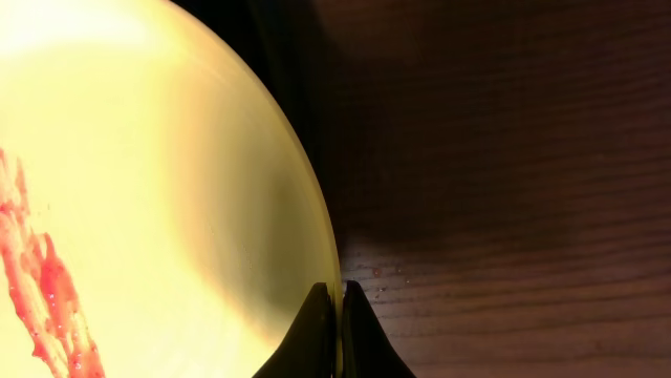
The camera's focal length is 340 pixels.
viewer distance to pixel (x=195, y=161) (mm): 107
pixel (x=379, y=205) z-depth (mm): 126
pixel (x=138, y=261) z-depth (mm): 114
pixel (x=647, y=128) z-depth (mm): 118
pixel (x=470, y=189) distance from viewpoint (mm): 124
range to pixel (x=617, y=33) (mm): 114
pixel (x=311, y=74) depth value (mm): 119
